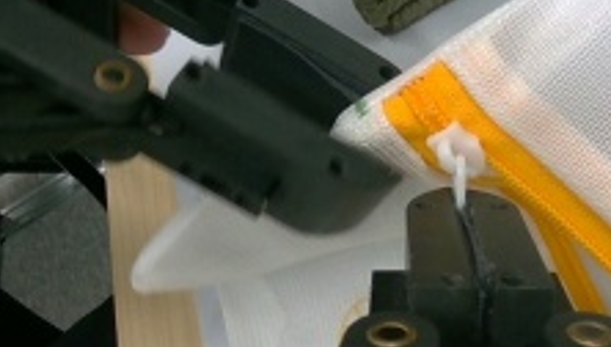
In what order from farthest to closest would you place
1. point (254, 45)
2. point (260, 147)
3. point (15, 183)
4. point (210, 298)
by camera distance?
1. point (15, 183)
2. point (210, 298)
3. point (254, 45)
4. point (260, 147)

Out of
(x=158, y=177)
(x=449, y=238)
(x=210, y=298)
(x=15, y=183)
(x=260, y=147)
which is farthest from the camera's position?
(x=15, y=183)

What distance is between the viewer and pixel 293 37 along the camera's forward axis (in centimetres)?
12.7

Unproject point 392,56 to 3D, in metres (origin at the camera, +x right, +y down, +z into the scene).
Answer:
(0.029, -0.039, 0.200)

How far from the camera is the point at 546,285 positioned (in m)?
0.07

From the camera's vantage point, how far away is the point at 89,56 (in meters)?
0.10

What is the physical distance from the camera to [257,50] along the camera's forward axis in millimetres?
129

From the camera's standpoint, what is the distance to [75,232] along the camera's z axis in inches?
49.64

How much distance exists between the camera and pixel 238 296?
0.18m

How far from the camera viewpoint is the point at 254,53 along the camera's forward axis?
0.426 ft

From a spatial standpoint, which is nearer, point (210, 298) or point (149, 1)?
point (149, 1)

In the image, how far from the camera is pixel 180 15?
128 mm

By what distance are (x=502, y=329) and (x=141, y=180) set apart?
0.649 feet

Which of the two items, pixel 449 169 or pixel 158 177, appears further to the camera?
pixel 158 177

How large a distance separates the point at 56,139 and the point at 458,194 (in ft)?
0.22

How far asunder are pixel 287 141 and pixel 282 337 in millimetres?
77

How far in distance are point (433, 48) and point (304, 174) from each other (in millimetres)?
107

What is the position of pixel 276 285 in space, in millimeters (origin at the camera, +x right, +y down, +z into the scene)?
(-8, 32, 173)

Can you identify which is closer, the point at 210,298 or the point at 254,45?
the point at 254,45

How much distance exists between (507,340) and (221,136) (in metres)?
0.06

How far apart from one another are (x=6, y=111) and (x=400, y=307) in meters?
0.07

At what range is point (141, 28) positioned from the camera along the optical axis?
0.493 feet

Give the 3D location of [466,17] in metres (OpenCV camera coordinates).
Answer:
(0.053, -0.052, 0.194)
